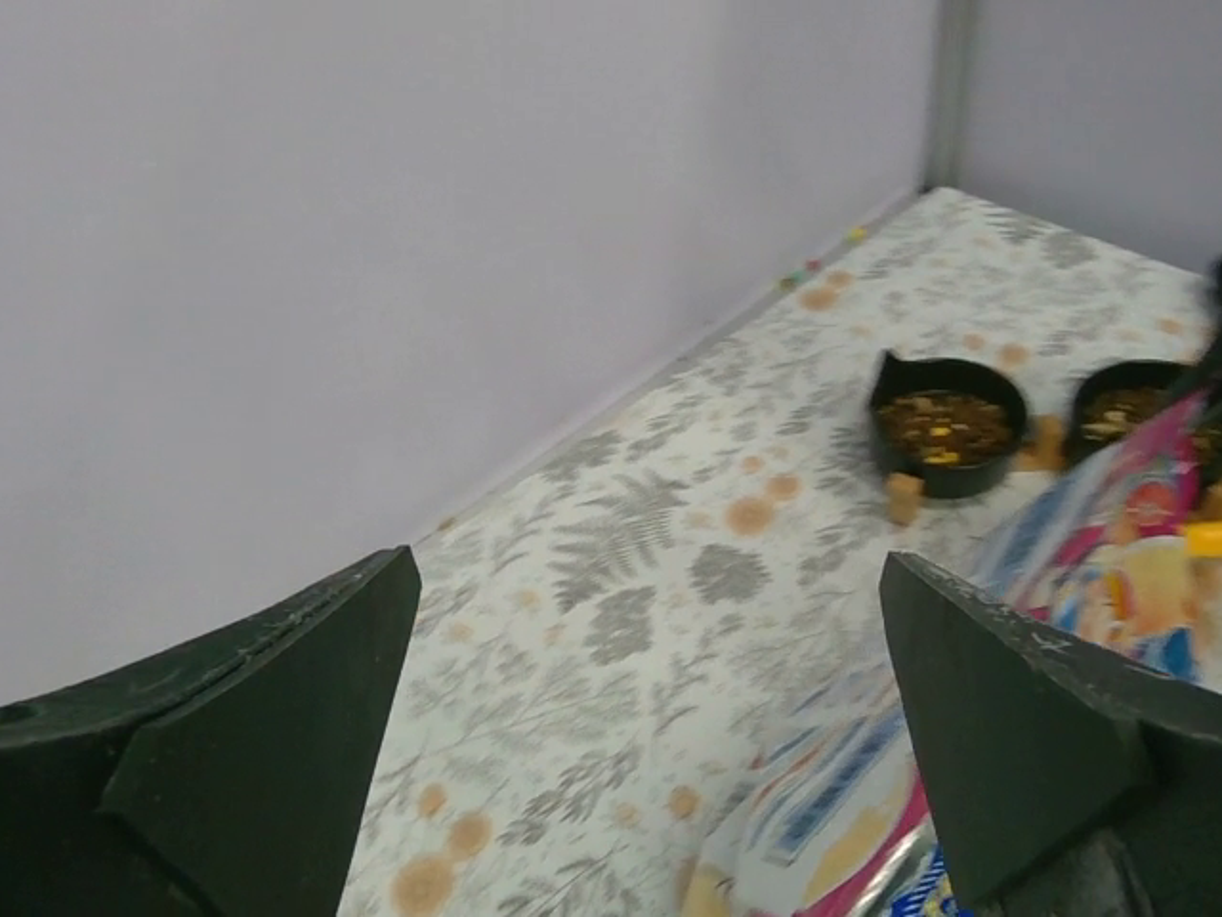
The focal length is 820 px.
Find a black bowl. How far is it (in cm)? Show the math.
Position in the image: (907, 377)
Endpoints: (870, 420), (1023, 437)
Size in pixels = sqrt((1023 - 870)^2 + (437 - 420)^2) = 154 px
True size ≈ 11.9 cm
Depth = focal length * true size / size in pixels = 820 * 11.9 / 154 = 63.4 cm
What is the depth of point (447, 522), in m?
0.737
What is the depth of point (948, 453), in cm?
64.5
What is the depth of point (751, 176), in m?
0.791
